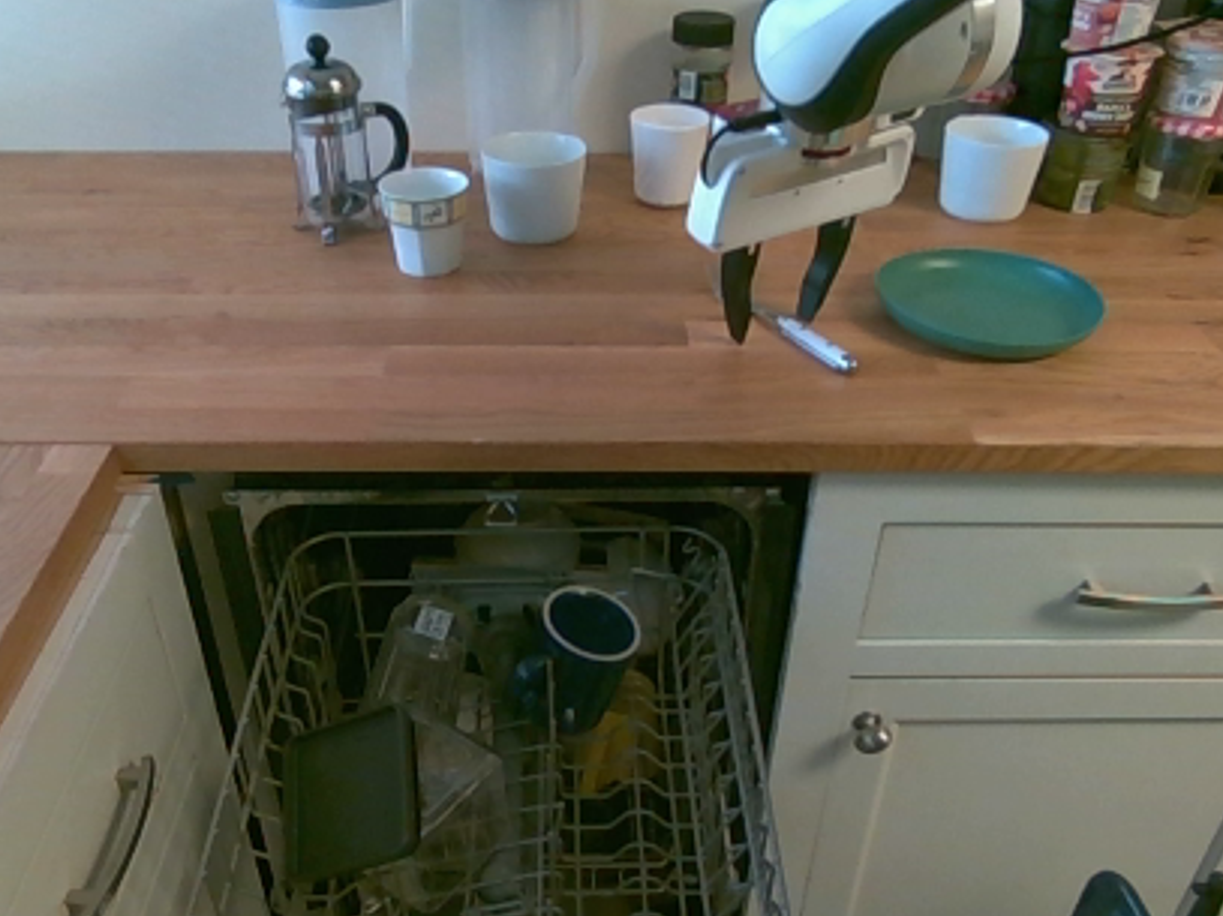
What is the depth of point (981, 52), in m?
0.73
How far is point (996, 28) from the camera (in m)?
0.73
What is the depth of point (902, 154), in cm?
92.9
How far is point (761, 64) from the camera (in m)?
0.73
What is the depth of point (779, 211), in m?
0.90
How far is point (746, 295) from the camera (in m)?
0.94
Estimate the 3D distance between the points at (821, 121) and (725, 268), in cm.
22.0
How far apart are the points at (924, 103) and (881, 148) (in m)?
0.17
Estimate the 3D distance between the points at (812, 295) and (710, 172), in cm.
19.4
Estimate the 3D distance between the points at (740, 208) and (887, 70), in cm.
18.8
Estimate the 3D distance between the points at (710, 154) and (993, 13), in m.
0.20
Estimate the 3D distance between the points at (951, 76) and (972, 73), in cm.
1.9
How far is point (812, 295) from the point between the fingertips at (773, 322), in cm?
4.2
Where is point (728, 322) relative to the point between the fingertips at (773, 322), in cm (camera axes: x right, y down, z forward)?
-4.2, 0.6, -2.7
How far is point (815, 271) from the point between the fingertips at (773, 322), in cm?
5.4
